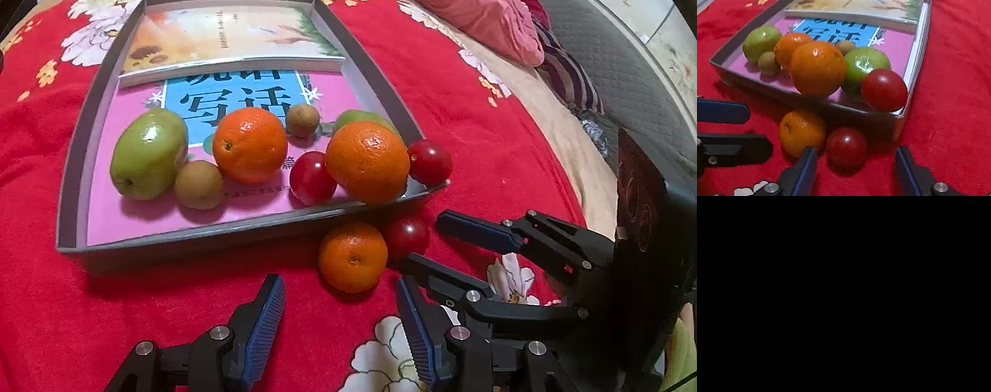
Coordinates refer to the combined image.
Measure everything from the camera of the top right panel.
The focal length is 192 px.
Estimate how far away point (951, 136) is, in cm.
13.8
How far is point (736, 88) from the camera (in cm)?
19.0
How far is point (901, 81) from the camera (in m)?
0.118
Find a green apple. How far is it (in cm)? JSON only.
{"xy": [865, 66], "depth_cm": 14.3}
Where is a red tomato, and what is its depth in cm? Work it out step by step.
Position in the image: (847, 148)
Edge pixels: (825, 151), (868, 151)
Span in the image = 868 - 825 = 43 px
Real span ≈ 3.1 cm
Depth = focal length * real span / span in the image = 192 * 3.1 / 43 = 13.8 cm
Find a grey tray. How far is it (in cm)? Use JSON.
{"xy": [809, 97], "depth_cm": 13.4}
